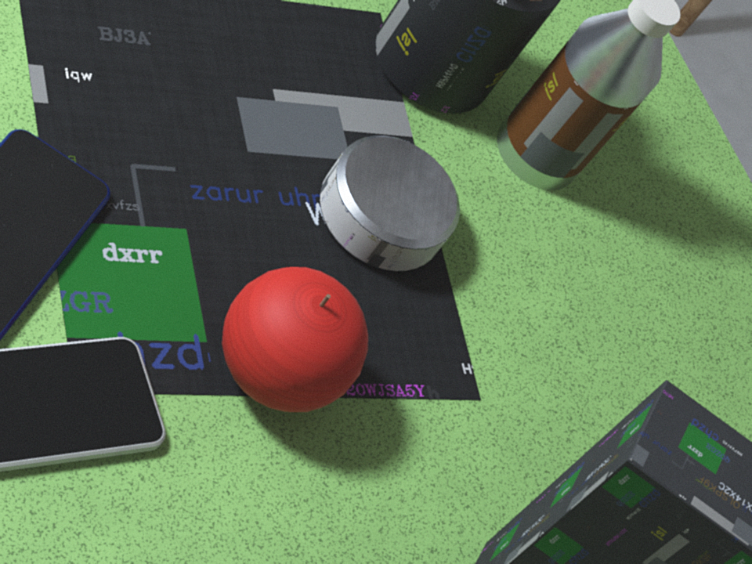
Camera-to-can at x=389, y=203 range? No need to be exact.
114 cm
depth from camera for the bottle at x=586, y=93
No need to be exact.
118 cm
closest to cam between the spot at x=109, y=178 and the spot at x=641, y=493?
the spot at x=641, y=493
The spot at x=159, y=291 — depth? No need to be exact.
107 cm
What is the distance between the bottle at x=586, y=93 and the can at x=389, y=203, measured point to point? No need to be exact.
15 cm
